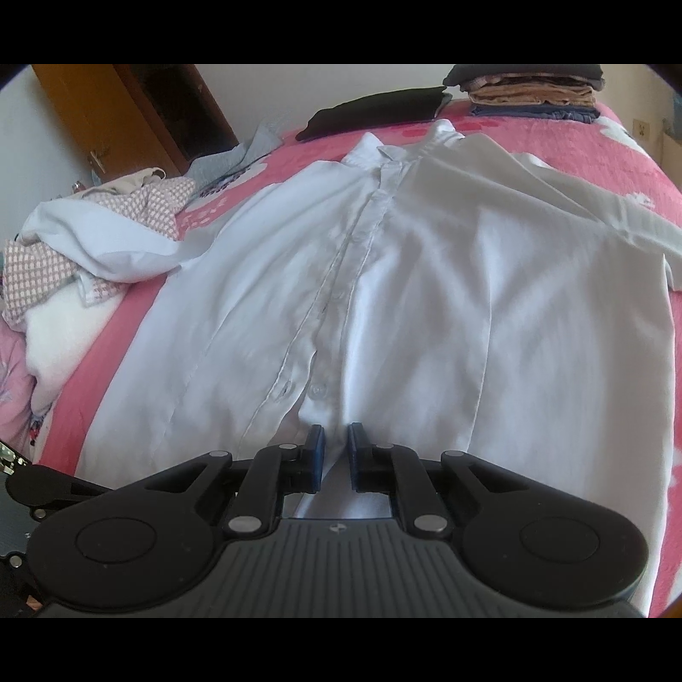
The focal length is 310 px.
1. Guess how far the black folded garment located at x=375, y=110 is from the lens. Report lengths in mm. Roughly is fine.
475 mm
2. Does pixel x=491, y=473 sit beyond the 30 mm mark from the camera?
yes
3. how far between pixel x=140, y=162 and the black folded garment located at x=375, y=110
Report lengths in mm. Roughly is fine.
1842 mm
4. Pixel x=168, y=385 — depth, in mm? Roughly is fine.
220 mm
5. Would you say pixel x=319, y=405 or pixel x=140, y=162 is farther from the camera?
pixel x=140, y=162
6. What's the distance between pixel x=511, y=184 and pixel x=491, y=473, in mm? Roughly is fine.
225 mm
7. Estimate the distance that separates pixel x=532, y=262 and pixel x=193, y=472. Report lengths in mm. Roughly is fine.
199 mm
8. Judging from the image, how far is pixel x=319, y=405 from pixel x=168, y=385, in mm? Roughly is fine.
137 mm
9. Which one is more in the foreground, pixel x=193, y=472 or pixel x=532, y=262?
pixel x=193, y=472
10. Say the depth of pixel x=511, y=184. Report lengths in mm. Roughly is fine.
195 mm
